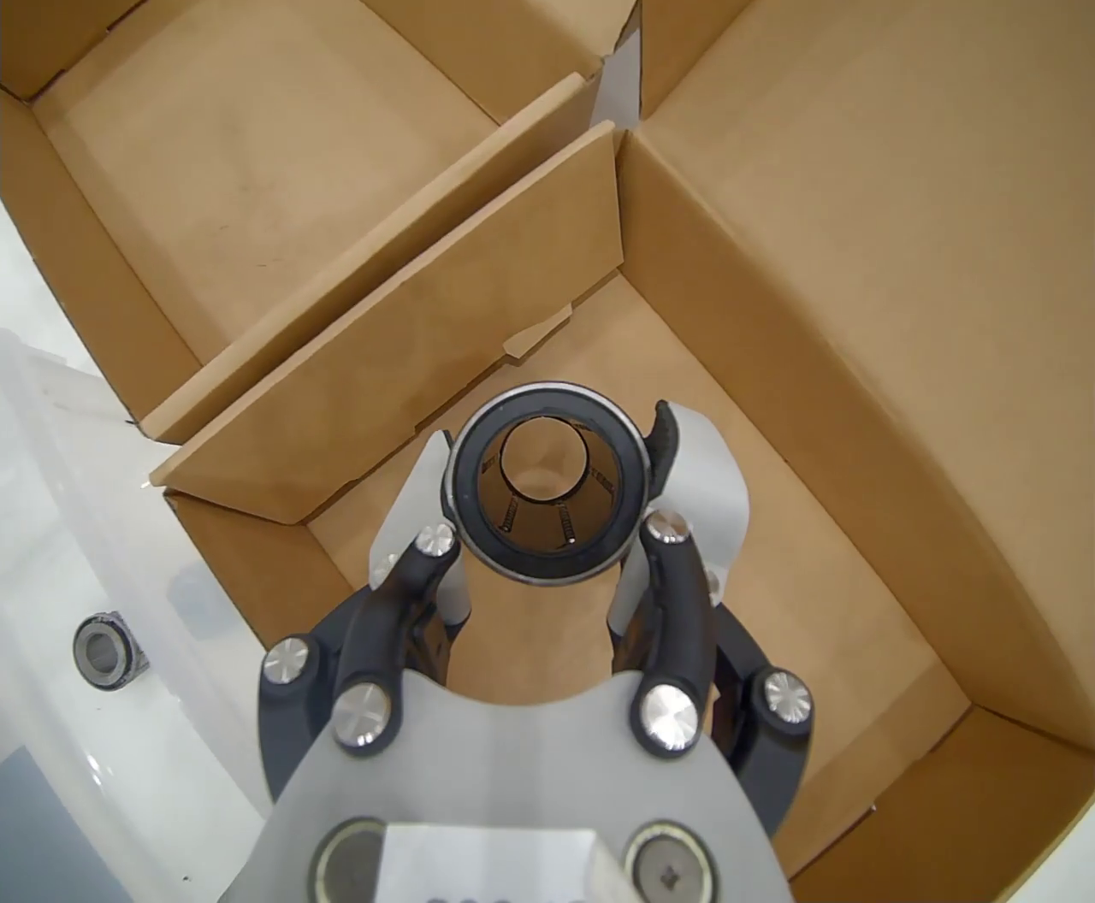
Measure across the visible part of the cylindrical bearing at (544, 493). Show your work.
Actual size ≈ 5.0 cm
Edge pixels: (523, 582), (570, 384)
Size in the image = √((570 - 523)² + (582 - 384)²) = 204 px
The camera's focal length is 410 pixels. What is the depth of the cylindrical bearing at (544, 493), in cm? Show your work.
Distance = focal length · actual size / size in the image = 410 · 5.0 / 204 = 10.0 cm
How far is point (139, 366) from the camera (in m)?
0.159
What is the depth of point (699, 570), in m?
0.077
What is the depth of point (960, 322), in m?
0.108
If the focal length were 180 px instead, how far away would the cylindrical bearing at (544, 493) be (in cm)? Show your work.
Distance = focal length · actual size / size in the image = 180 · 5.0 / 204 = 4.4 cm
